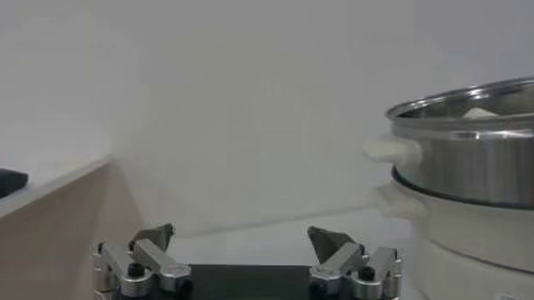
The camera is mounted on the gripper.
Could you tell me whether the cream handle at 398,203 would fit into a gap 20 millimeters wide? no
